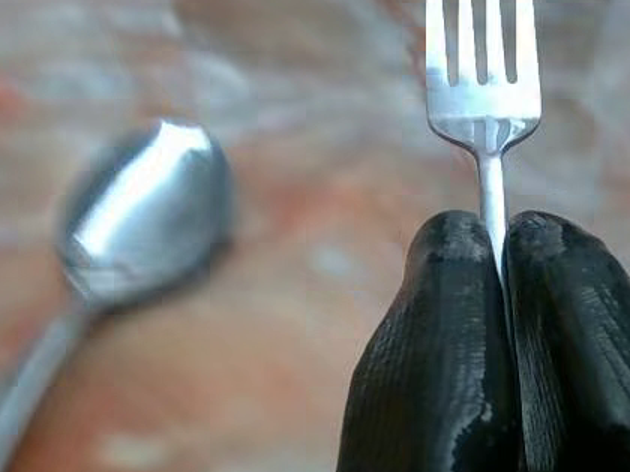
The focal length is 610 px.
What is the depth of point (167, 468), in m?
0.116
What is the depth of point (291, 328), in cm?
14.7
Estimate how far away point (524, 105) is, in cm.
11.8
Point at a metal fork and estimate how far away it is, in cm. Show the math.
Location: (486, 116)
Edges: (428, 109), (540, 100)
Apparent size = sqrt((540 - 428)^2 + (109 - 100)^2) = 112 px
Real size ≈ 2.2 cm
Depth = focal length * real size / apparent size = 610 * 2.2 / 112 = 12.0 cm
